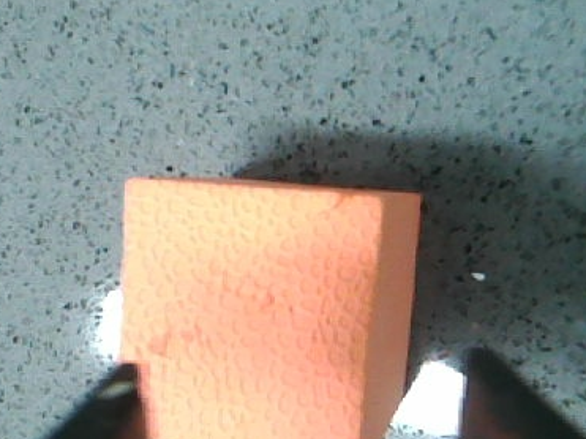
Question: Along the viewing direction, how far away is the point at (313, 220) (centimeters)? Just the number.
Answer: 16.3

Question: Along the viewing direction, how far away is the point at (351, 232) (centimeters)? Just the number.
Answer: 16.1

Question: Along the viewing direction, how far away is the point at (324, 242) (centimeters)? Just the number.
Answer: 16.3

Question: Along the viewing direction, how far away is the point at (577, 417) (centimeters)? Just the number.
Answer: 21.0

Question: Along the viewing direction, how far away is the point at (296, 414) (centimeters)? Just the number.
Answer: 16.7

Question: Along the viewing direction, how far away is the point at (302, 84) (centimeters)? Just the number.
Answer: 22.9

